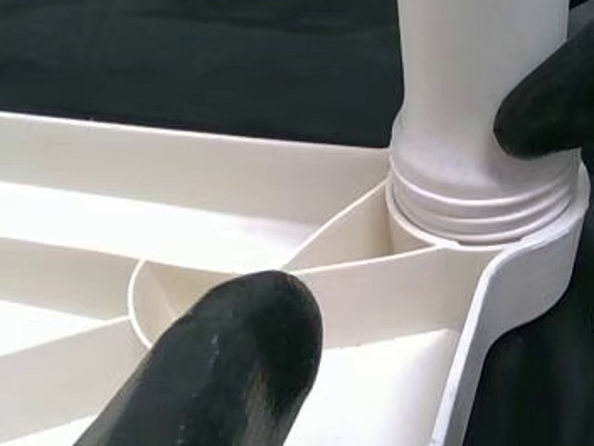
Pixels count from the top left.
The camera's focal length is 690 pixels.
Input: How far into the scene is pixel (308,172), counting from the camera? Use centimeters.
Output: 24.3 centimeters, roughly.
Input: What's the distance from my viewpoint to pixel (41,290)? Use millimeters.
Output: Maybe 244 millimeters.
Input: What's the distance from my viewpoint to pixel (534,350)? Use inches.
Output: The camera is 7.5 inches from pixel (534,350).
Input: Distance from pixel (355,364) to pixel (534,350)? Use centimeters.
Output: I'd say 5.3 centimeters.
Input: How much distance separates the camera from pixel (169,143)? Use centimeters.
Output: 26.0 centimeters.
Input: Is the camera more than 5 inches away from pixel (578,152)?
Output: yes
